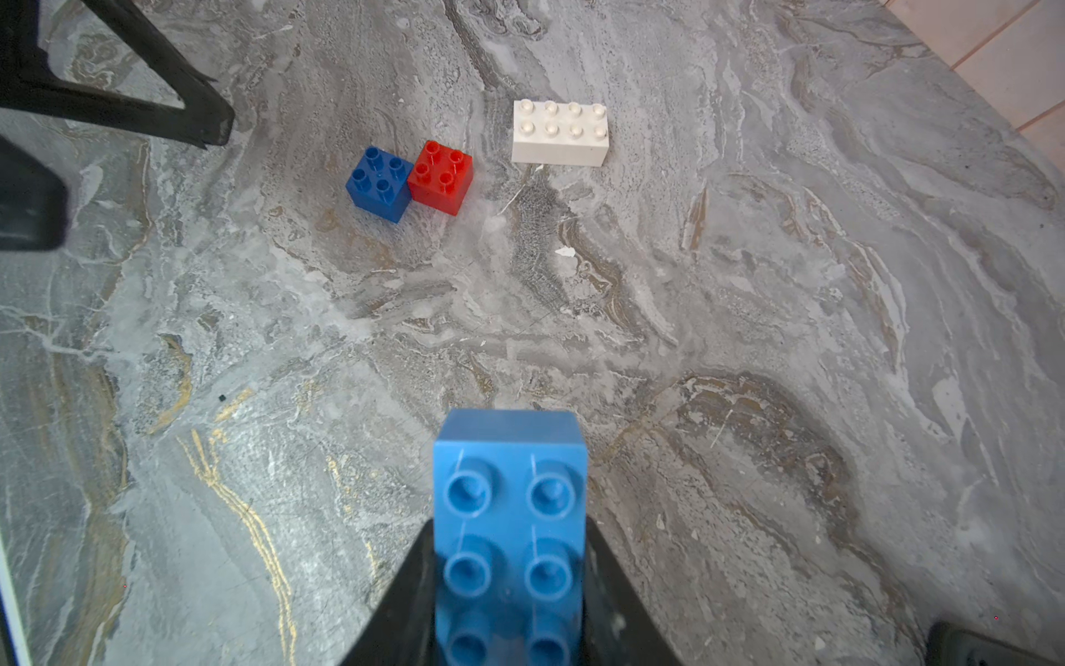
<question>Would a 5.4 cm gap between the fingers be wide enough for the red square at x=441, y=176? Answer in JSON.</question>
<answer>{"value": true}</answer>
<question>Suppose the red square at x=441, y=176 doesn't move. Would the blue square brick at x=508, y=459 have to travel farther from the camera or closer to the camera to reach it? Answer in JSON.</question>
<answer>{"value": "farther"}</answer>
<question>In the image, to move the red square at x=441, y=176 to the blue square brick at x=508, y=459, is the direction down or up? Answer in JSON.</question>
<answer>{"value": "down"}</answer>
